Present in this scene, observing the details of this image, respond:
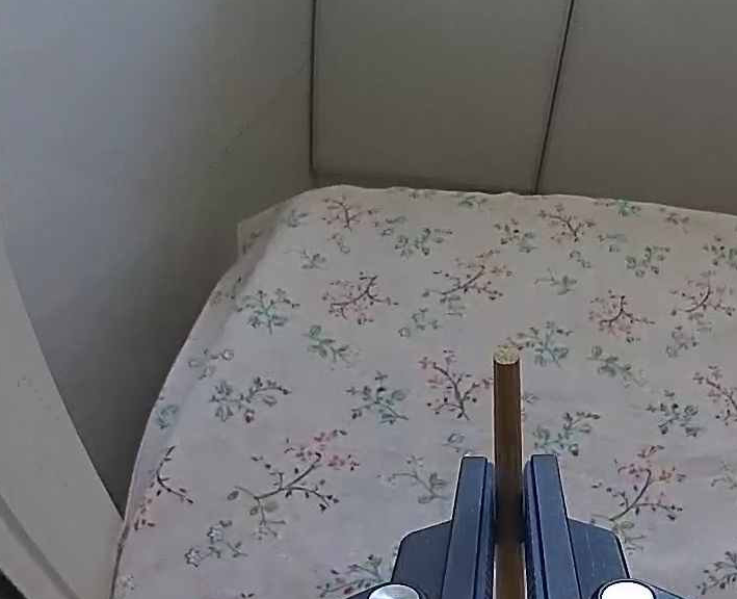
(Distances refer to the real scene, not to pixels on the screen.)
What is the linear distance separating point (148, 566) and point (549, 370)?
28.6 centimetres

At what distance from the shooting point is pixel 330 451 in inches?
14.56

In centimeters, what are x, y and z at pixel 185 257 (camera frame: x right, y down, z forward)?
(-19.8, -4.4, 66.9)

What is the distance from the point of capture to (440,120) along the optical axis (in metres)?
1.024

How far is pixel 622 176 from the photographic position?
3.332 feet

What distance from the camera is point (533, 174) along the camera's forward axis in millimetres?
1051

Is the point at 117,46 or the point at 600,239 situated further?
the point at 600,239

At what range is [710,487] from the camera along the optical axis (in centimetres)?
34.4

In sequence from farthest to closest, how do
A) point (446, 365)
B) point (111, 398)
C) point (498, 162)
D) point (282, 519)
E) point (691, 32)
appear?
point (498, 162)
point (691, 32)
point (111, 398)
point (446, 365)
point (282, 519)

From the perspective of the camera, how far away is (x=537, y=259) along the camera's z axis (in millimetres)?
518

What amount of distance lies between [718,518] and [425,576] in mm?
319

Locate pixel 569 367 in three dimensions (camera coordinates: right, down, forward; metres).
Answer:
(0.138, 0.048, 0.428)

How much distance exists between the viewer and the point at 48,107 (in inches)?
15.29

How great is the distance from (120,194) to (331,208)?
18.8cm

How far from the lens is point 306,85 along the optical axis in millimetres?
1016

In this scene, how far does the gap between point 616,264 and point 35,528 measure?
1.537 feet

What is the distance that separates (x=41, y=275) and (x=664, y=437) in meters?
0.440

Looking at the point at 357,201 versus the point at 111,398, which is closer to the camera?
the point at 111,398

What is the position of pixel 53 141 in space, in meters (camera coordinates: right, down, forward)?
(-0.226, -0.107, 0.403)

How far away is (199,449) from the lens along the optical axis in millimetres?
349

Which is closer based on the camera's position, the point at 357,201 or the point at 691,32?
the point at 357,201

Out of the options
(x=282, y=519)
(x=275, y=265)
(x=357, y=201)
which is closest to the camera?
(x=282, y=519)

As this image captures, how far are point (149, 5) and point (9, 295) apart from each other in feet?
1.233
